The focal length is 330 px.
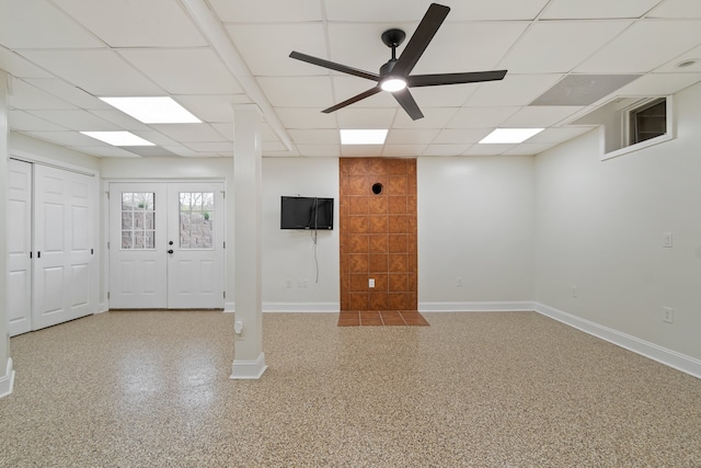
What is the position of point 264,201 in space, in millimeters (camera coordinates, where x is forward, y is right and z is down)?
(5262, -1392, -532)

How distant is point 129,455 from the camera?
5.90 feet

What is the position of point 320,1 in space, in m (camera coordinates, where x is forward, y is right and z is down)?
(1.83, -0.17, -1.30)

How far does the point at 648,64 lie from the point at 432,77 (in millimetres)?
1866

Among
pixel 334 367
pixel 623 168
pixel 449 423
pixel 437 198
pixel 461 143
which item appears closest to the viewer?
pixel 449 423

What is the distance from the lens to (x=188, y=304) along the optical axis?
17.1 ft

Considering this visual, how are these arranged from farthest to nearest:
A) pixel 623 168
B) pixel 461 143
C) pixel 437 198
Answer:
pixel 437 198 → pixel 461 143 → pixel 623 168

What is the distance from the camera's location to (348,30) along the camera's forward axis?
2061 millimetres

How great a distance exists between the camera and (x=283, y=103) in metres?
3.15

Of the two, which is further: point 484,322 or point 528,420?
point 484,322

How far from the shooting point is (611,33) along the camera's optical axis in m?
2.10

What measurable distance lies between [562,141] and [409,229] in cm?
243

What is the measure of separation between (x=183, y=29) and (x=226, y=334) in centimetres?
323

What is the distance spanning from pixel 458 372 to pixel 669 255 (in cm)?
225

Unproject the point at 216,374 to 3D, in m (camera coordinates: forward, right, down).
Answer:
(2.83, -1.17, 1.22)

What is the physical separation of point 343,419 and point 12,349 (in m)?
3.77

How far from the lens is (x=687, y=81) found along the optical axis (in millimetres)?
2760

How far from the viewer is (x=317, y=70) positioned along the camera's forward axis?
252cm

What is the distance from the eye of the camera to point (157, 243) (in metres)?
5.21

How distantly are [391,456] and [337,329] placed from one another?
2480mm

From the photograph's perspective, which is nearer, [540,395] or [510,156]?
[540,395]

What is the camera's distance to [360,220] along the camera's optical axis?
5.25m
